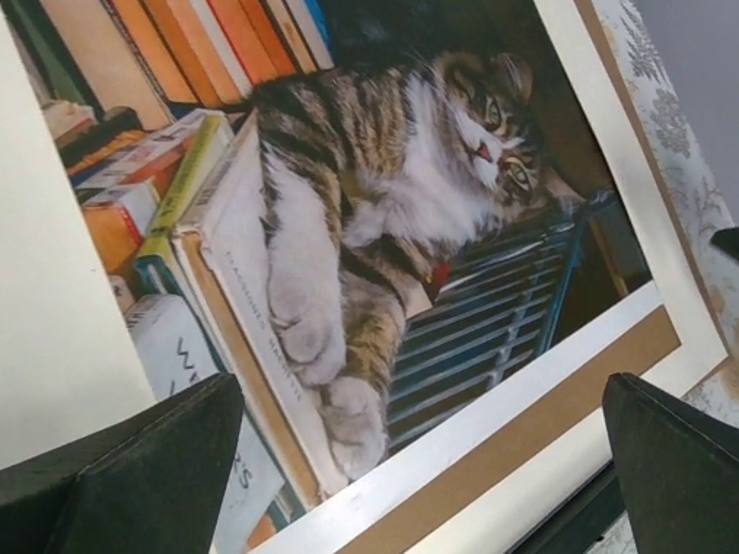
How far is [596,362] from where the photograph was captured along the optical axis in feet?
1.041

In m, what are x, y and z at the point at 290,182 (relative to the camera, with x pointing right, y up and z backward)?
(-0.029, 0.036, -0.245)

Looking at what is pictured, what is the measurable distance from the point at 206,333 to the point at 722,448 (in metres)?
0.160

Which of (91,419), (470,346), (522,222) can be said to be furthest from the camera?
(522,222)

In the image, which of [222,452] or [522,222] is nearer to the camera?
[222,452]

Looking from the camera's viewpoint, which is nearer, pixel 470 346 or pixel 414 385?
pixel 414 385

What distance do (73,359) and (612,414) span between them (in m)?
0.147

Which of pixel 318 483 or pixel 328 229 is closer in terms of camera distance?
pixel 318 483

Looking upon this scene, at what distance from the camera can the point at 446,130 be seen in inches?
12.07

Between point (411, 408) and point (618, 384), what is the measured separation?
0.387 feet

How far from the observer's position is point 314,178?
25.2 cm

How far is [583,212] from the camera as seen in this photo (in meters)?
0.353

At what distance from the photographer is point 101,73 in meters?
0.218

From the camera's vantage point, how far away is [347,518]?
21.4cm

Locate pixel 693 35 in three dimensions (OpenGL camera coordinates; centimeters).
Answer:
(27.9, 20.9, -52.0)

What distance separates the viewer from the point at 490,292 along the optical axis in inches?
11.39

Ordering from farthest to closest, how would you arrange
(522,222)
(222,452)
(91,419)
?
1. (522,222)
2. (91,419)
3. (222,452)

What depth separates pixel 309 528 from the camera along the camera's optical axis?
20.6 cm

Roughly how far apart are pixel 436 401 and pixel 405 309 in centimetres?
3.9

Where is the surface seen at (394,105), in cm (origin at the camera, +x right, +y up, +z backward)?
(1.2, 7.9, -29.2)

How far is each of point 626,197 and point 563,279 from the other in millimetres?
101

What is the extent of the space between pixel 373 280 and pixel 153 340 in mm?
89

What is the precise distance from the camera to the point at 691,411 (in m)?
0.107
